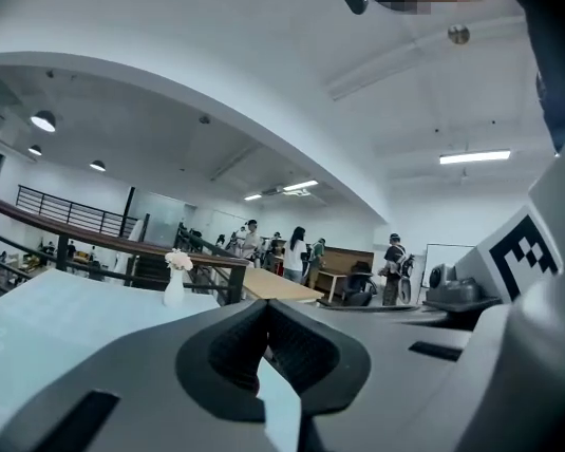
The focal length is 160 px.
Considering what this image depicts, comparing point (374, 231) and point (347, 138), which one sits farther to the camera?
point (374, 231)

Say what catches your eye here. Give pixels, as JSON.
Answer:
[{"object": "person", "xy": [297, 256]}]

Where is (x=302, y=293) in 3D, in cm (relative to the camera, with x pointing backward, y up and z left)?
(-153.0, -66.6, -20.6)

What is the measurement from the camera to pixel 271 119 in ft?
4.317

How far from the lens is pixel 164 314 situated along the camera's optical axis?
54.1 centimetres

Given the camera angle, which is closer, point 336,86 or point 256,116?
point 256,116

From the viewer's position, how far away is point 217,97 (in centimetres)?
96.9

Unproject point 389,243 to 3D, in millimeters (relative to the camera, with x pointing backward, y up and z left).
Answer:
(-3496, -418, -2544)

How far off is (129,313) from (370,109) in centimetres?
340.3

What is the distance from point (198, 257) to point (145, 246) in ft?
1.160

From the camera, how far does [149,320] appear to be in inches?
17.96

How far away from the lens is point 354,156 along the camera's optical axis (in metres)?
2.400

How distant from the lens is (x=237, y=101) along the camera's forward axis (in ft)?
3.551

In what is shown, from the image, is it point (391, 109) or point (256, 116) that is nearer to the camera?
point (256, 116)

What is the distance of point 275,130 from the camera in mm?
1336

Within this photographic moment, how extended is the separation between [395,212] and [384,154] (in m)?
1.407

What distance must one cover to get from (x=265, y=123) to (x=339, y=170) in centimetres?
121.4

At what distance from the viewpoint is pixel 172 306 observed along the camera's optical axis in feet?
2.046
